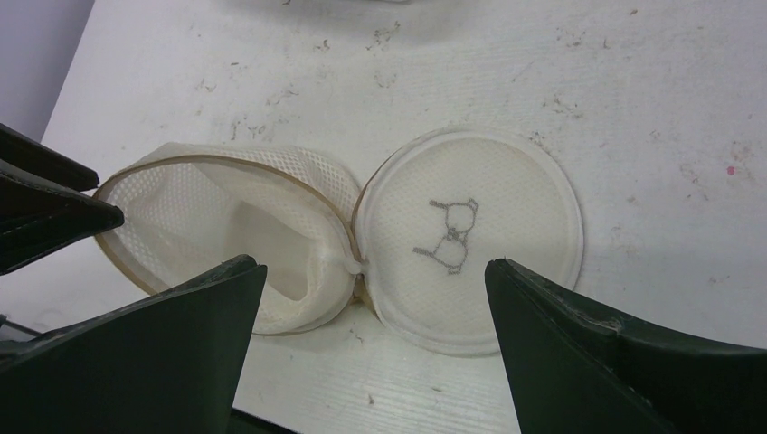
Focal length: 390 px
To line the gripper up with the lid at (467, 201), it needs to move 0.067 m to the right.
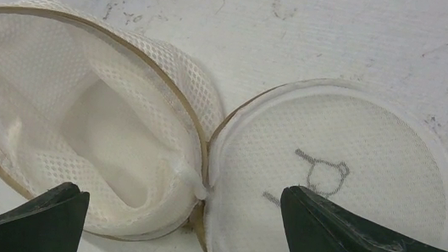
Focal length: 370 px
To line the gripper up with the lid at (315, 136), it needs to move 0.093 m to the right.
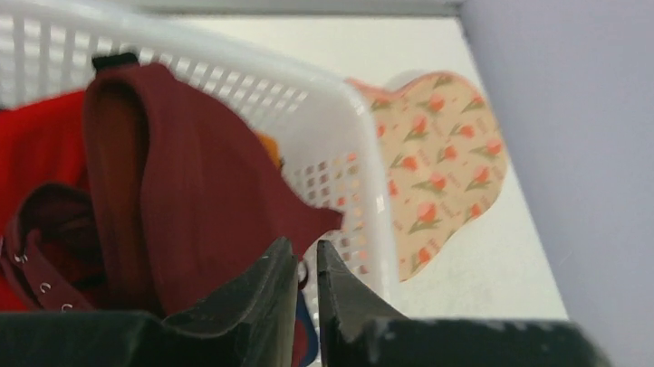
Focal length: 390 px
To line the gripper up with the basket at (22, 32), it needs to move 0.136 m to the left.
